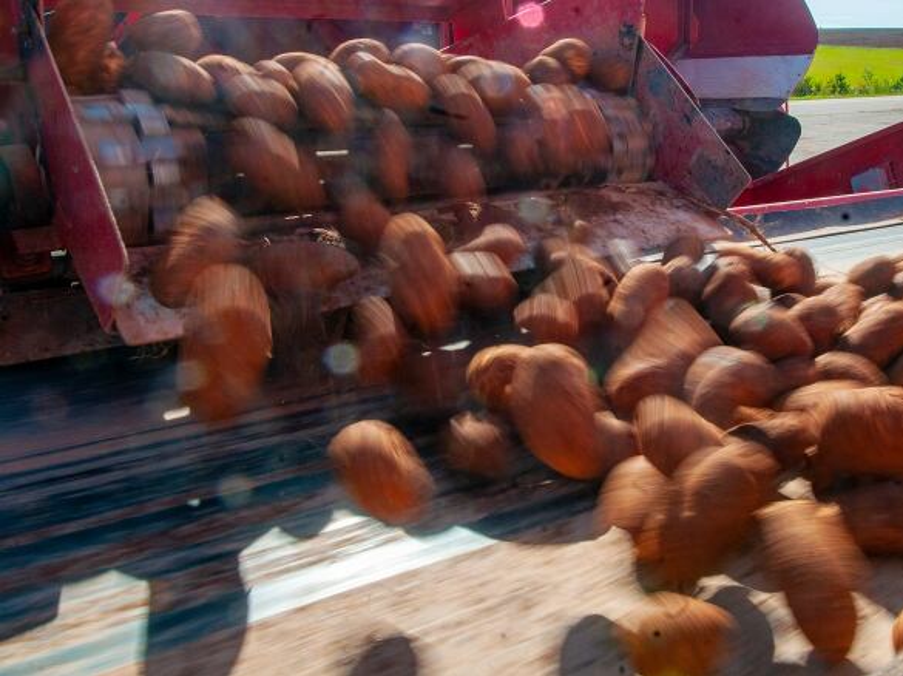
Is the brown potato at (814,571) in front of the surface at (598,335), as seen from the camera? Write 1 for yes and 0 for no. 1
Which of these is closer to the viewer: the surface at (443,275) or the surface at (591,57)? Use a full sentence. For the surface at (443,275) versus the surface at (591,57), closer to the camera is the surface at (443,275).
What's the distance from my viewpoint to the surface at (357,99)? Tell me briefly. The surface at (357,99) appears at a camera distance of 42.0in.
